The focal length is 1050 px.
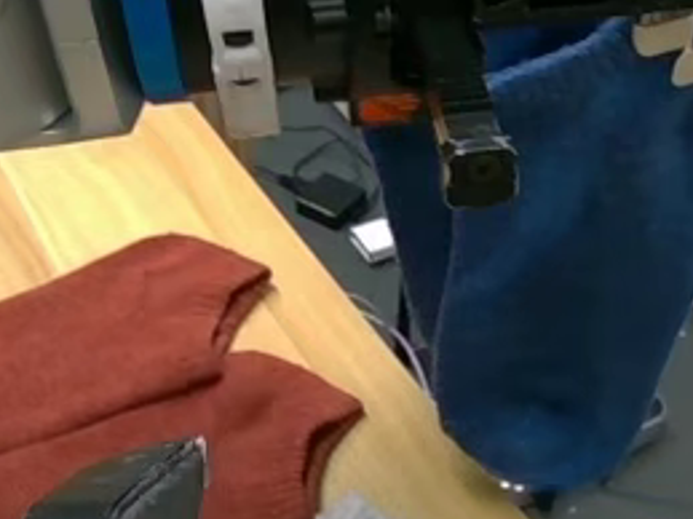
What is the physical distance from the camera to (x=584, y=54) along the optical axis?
0.264 metres

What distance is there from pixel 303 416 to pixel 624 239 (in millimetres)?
154

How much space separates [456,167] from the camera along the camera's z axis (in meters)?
0.193

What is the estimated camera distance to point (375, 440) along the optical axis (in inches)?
16.03

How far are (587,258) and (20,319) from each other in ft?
0.826

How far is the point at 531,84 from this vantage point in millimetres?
272

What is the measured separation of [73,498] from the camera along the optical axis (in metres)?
0.085

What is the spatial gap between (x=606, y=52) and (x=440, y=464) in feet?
0.624

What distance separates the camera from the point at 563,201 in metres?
0.300

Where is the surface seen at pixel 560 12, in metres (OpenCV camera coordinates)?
(0.045, -0.051, 0.220)

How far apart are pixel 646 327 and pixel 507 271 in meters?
0.056

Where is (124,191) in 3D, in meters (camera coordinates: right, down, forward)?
(-0.109, -0.033, 0.525)

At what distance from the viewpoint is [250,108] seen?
0.221 meters

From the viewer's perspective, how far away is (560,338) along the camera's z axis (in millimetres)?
340

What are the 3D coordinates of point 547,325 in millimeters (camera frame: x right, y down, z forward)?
(65, 21, 335)

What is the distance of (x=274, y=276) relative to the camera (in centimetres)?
48.1
